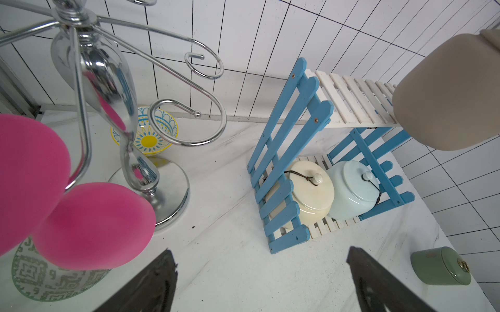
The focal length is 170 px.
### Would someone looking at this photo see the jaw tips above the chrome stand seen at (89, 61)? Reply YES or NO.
NO

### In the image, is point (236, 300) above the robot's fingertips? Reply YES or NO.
NO

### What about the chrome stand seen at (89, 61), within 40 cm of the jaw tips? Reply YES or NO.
YES

